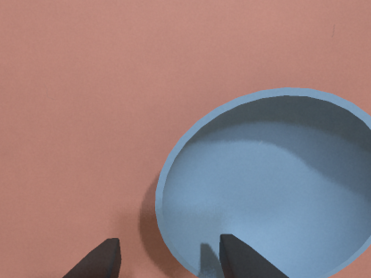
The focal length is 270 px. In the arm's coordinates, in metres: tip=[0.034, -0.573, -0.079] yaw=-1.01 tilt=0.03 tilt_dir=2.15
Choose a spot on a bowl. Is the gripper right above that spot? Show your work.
Bowl: at (277, 184)
Where the gripper would land: (169, 241)
Offset right in the image ≈ 0.056 m
Offset up in the image ≈ 0.014 m
Image right, in the arm's axes = (cos(yaw), sin(yaw)) = (cos(-1.01), sin(-1.01)) = (0.532, -0.847)
Image up, in the arm's axes = (-sin(yaw), cos(yaw)) = (0.847, 0.532)
Move = offset right · image right + offset up · image up = 0.056 · (0.532, -0.847) + 0.014 · (0.847, 0.532) = (0.042, -0.040) m
New position = tip + move = (0.034, -0.573) + (0.042, -0.040) = (0.076, -0.613) m
Distance to move = √(0.042² + (-0.040)²) = 0.058 m
Lined up (within 0.02 m)? 0.058 ≥ 0.02, so no
